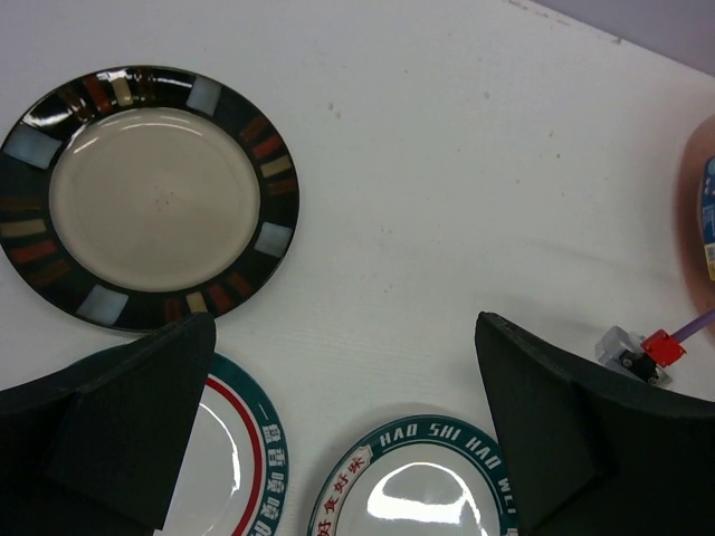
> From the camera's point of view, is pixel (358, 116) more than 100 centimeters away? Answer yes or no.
No
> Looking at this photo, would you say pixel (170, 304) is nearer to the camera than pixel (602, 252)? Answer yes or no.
Yes
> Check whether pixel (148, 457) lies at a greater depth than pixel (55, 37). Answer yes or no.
No
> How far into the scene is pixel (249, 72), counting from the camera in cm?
Approximately 41 centimeters
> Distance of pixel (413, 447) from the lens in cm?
Approximately 37 centimeters
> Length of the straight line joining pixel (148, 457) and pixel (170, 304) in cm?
Approximately 25 centimeters
